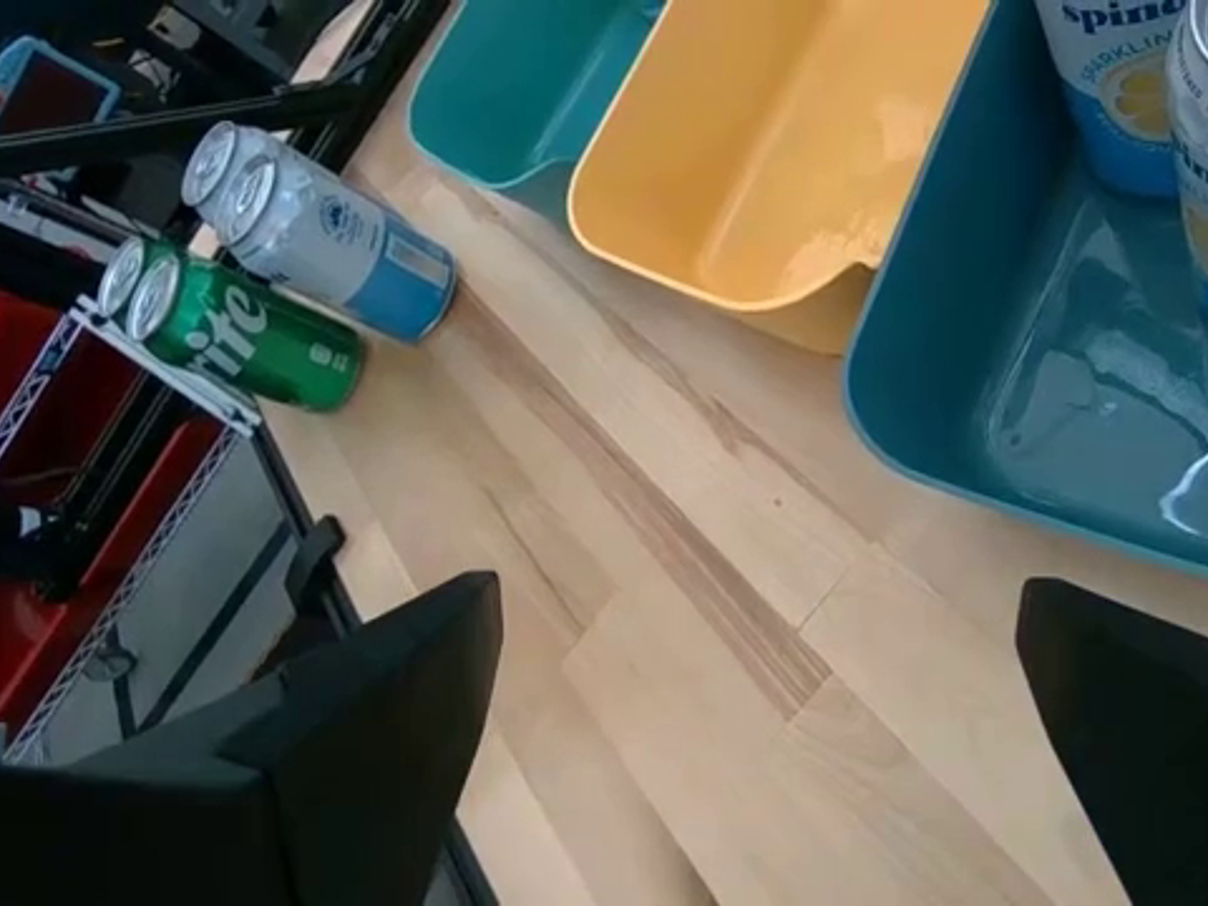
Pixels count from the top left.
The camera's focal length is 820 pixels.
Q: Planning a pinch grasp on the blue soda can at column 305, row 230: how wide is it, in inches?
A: 2.5 in
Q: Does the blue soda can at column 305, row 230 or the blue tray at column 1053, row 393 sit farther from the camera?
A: The blue soda can
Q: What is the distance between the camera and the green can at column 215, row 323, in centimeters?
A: 45.8 cm
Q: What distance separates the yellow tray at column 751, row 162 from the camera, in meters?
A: 0.386 m
